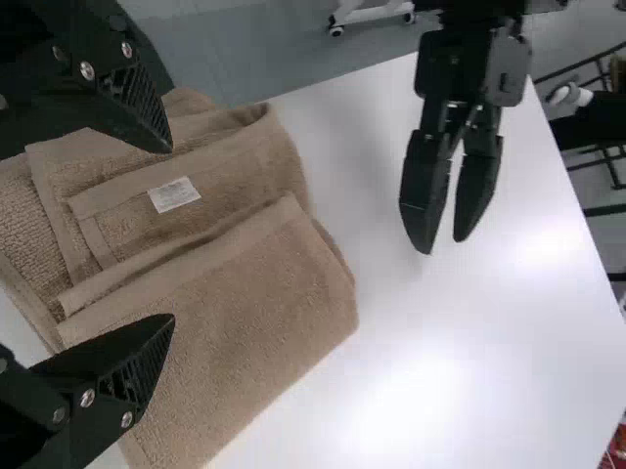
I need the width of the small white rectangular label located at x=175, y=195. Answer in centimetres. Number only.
1.7

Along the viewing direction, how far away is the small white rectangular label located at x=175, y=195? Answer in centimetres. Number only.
26.2

